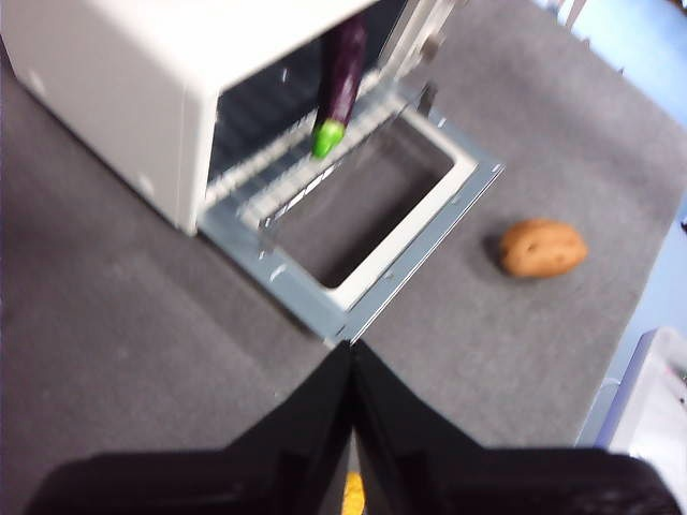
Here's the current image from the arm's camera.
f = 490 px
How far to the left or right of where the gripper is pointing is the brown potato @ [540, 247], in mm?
Right: 190 millimeters
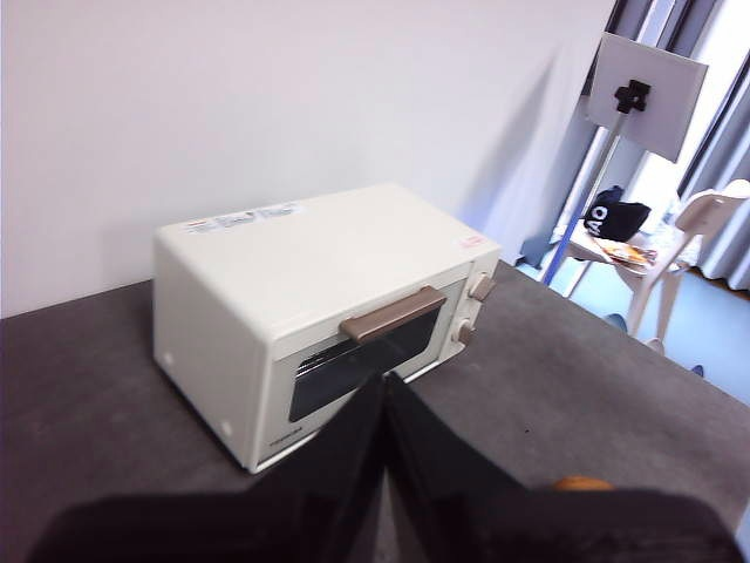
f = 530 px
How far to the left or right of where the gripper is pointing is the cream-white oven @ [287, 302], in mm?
Left: 89 millimeters
